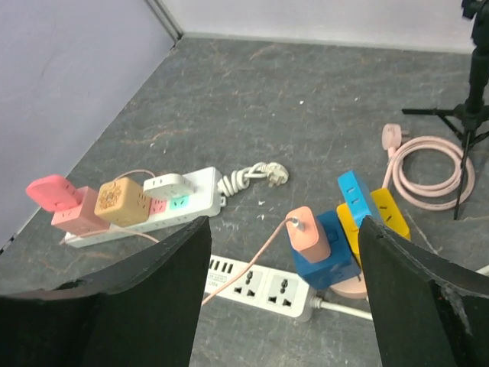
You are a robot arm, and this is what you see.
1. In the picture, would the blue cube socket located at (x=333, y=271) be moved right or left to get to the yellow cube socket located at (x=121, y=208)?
left
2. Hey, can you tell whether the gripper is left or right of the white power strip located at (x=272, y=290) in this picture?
right
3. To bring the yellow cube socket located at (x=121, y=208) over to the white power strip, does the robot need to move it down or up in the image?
down
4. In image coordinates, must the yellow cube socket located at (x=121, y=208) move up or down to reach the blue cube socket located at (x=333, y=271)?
down
